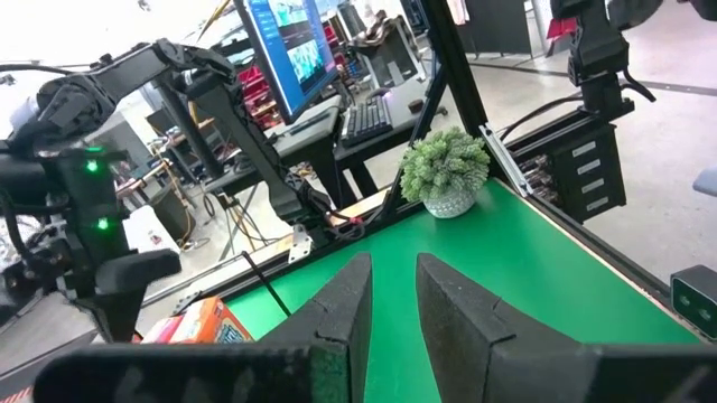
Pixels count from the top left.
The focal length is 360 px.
> Please tell me the depth of the surface at x=524, y=141 as seen from the camera. I need it in meters. Return JSON.
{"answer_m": 0.74}
> From the surface at x=524, y=141, how far is the surface at x=113, y=340? I need it in meters. Return JSON.
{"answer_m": 0.74}
> At what distance from the camera does the surface at x=674, y=215 appear? I need it in meters. Return JSON.
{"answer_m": 1.49}
